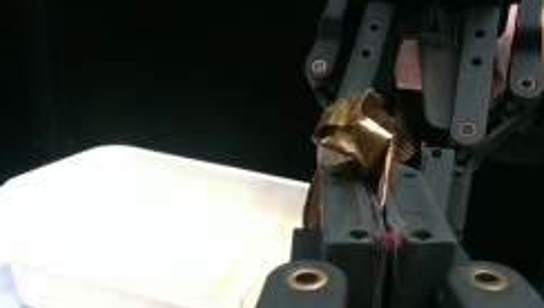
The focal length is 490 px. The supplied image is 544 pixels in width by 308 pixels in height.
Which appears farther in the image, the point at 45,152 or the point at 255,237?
the point at 45,152

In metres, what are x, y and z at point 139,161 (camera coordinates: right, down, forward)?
(-0.119, 0.008, 0.455)

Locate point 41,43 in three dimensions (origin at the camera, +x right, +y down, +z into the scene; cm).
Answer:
(-58.0, -27.7, 131.7)

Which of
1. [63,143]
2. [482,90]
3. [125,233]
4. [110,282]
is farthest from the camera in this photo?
[63,143]

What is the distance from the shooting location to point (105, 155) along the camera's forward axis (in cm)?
45.1

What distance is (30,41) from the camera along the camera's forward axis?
1328mm

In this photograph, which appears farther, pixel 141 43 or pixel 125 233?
pixel 141 43

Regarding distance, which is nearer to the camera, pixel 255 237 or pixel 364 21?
pixel 364 21

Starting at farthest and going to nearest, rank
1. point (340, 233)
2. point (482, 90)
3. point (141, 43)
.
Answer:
point (141, 43) > point (482, 90) > point (340, 233)

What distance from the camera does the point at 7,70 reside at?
1.390m

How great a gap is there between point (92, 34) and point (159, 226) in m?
0.974

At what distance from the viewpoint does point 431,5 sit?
0.174m

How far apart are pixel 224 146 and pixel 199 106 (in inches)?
4.17

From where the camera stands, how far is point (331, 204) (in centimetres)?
9.1

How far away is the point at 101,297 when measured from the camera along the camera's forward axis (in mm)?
331

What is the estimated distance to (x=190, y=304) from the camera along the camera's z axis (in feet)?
1.008

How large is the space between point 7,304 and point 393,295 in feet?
1.241

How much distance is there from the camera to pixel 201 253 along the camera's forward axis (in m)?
0.359

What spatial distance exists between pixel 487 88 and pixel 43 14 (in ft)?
4.351

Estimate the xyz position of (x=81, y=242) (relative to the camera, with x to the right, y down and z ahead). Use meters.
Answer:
(-0.135, 0.064, 0.358)

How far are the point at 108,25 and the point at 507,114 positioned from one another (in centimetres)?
118.2

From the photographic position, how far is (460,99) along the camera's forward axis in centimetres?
15.0
